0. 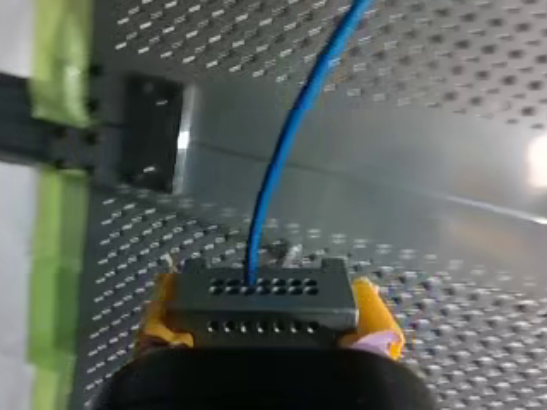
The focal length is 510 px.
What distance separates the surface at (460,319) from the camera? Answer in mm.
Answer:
451
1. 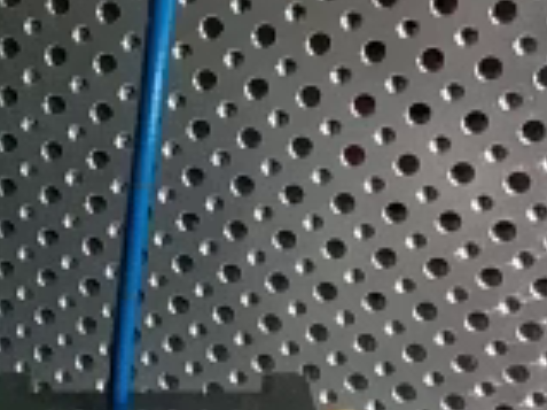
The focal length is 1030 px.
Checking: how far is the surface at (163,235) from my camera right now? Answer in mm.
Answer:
431
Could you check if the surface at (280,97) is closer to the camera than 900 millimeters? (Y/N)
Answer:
Y.
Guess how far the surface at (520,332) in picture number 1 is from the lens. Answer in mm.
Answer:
427
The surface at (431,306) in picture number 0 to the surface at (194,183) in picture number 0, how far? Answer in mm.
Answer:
235
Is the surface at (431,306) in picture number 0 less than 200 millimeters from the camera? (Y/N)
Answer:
N.
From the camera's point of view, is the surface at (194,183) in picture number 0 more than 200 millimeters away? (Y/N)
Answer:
Y.
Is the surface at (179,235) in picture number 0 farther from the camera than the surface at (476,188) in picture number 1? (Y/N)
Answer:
Y.
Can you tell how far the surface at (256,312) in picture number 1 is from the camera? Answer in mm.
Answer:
440
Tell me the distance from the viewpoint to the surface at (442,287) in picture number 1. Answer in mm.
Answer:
424
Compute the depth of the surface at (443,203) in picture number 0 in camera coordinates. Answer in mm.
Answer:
431
